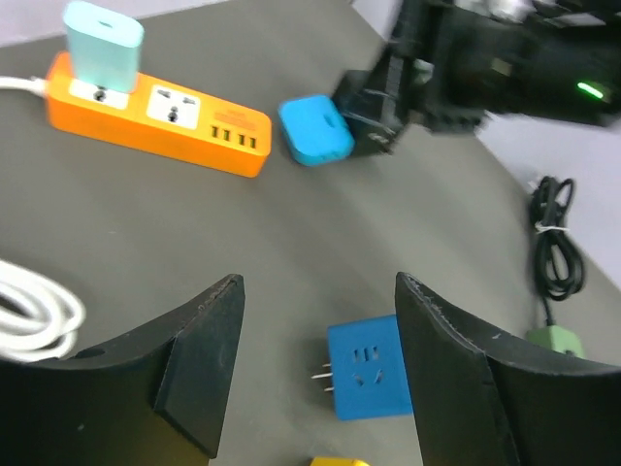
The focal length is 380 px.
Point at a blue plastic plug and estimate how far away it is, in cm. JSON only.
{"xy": [317, 135], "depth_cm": 34.7}
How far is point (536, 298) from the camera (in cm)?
44.3
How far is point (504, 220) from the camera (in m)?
0.482
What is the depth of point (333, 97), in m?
0.371
